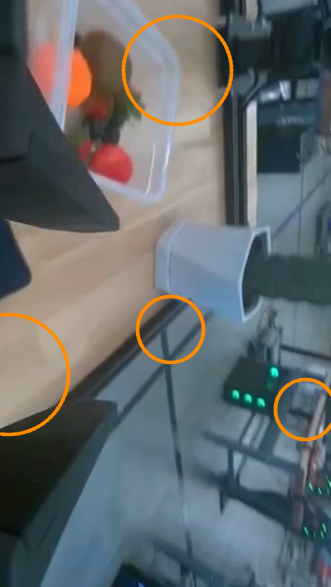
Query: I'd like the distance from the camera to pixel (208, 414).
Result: roughly 2.83 m
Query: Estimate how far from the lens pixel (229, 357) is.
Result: roughly 3.06 m
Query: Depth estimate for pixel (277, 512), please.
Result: roughly 2.84 m
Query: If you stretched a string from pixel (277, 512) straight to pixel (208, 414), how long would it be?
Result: roughly 0.89 m
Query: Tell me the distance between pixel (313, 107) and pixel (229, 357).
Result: roughly 2.00 m
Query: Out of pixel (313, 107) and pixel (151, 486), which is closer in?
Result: pixel (313, 107)
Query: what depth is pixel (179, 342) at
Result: roughly 2.26 m
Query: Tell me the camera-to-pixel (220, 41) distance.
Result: roughly 0.60 m
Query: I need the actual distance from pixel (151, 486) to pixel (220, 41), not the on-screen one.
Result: roughly 2.28 m
